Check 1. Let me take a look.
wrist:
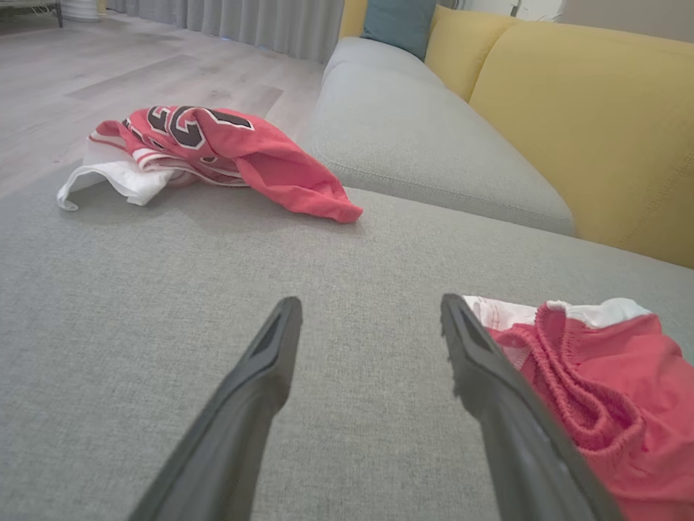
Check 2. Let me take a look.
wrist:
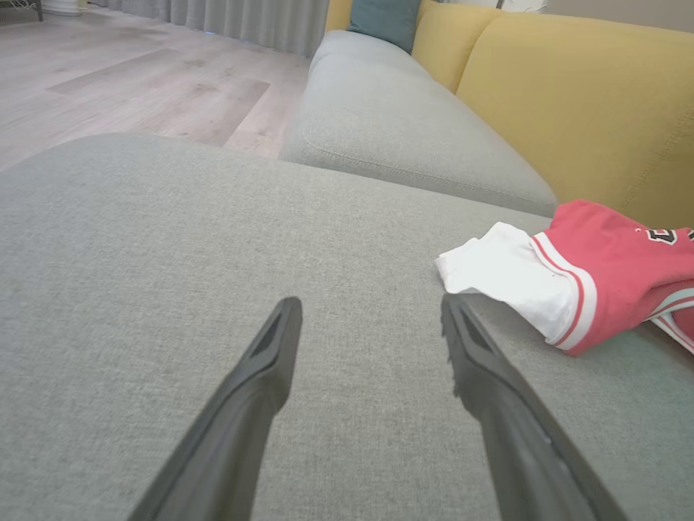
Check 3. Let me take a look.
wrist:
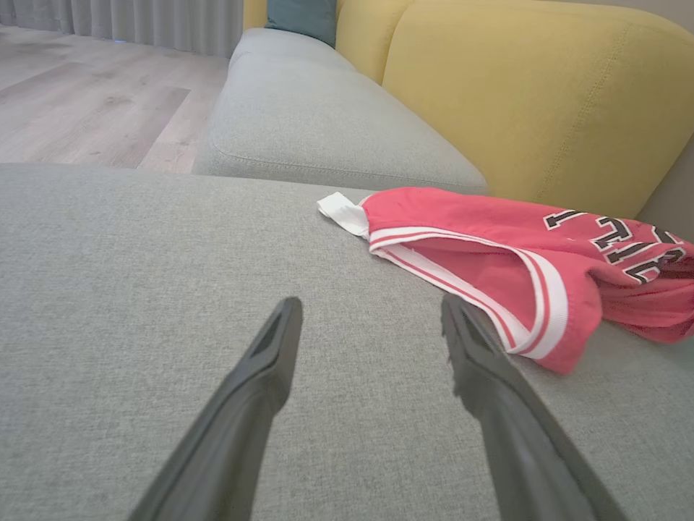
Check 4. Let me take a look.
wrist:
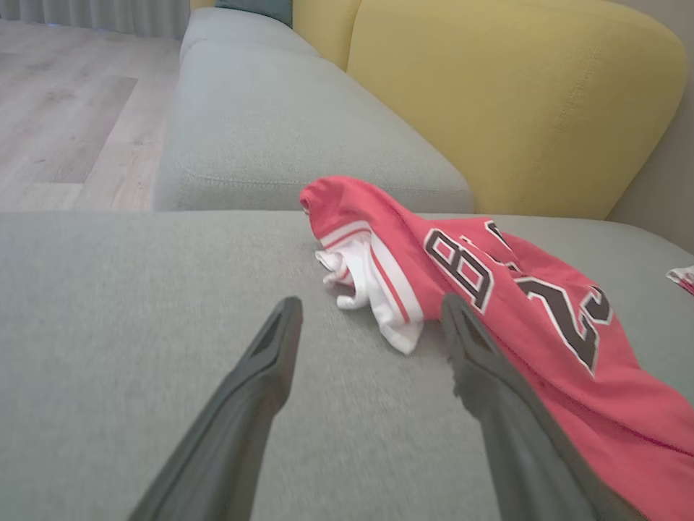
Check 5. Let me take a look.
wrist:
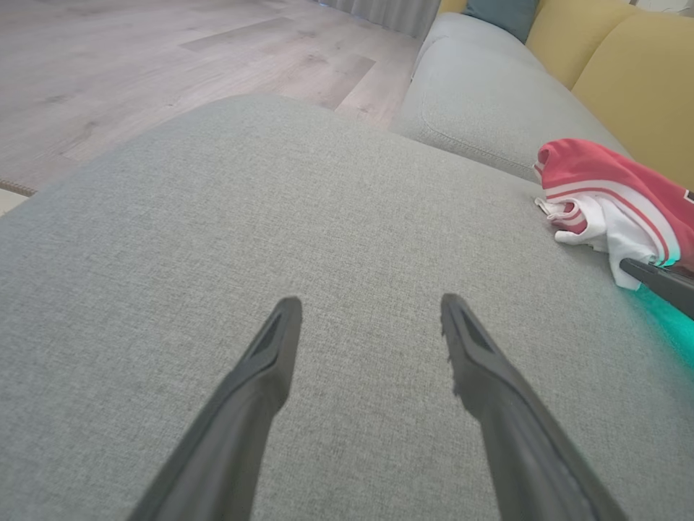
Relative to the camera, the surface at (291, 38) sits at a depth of 206.5 centimetres.
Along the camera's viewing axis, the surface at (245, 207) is 26.0 centimetres out.
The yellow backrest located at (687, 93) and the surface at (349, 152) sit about 92.8 centimetres from each other.
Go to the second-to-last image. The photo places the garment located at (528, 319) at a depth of 23.2 centimetres.
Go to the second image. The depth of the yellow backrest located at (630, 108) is 61.7 centimetres.
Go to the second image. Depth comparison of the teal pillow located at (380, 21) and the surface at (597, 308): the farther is the teal pillow located at (380, 21).
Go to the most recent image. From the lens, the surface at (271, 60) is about 169.5 centimetres away.
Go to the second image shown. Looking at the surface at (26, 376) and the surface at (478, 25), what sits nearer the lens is the surface at (26, 376).
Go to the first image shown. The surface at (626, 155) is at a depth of 63.4 centimetres.
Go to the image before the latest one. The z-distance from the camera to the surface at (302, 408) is 21.0 centimetres.
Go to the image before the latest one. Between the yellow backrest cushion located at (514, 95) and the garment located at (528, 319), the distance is 58.0 centimetres.
